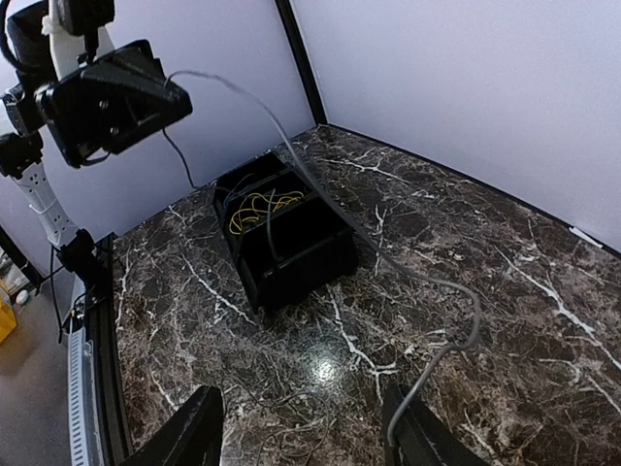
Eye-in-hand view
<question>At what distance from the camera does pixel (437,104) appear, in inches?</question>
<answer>22.8 inches.</answer>
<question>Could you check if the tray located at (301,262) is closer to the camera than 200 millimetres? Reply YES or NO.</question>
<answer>NO.</answer>
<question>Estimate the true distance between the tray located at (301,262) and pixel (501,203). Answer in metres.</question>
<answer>0.357 metres.</answer>
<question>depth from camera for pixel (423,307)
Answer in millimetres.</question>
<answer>404 millimetres.</answer>
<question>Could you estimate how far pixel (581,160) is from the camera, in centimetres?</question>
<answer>36.1 centimetres.</answer>
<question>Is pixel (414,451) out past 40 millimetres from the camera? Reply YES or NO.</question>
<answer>YES.</answer>
